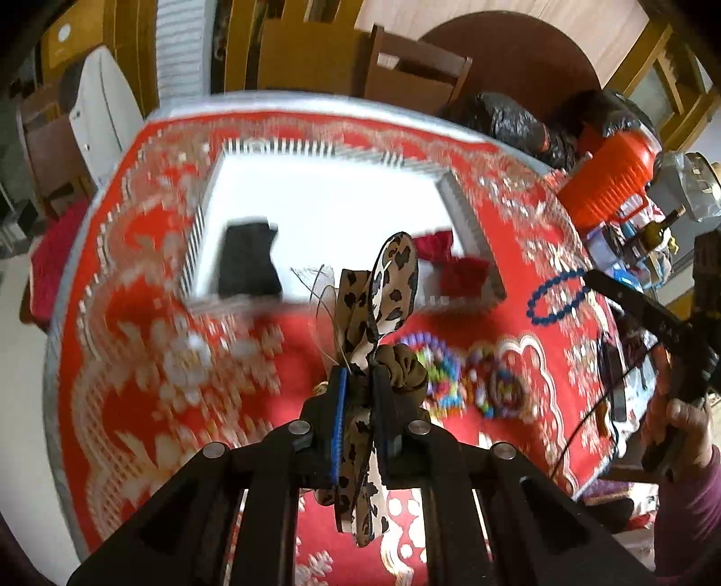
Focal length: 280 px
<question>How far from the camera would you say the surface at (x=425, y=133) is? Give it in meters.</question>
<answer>0.498 meters</answer>
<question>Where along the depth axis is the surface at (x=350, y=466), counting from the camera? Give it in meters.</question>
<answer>0.105 meters</answer>
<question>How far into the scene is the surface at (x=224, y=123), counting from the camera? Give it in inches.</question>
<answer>13.9 inches</answer>
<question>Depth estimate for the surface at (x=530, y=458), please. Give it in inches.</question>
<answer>9.7 inches</answer>
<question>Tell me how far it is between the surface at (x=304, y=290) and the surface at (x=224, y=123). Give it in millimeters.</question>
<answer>352 millimeters</answer>
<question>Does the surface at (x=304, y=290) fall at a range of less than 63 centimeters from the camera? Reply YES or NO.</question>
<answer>YES</answer>
